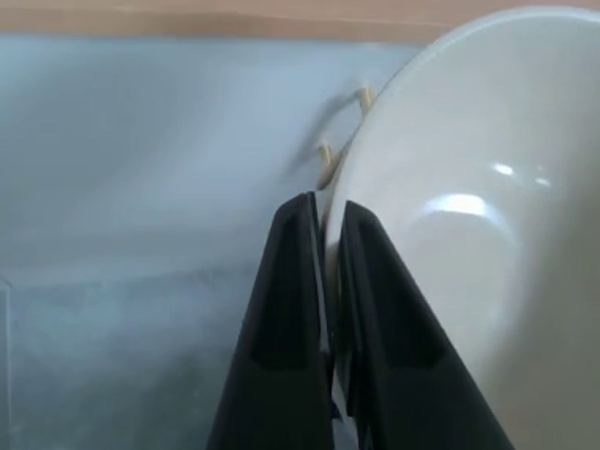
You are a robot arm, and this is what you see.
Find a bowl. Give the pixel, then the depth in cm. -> 542,250, 16.4 centimeters
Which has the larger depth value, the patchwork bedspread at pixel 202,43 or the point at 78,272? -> I can't tell, because I don't see any patchwork bedspread.
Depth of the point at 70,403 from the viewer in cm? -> 83.0 centimeters
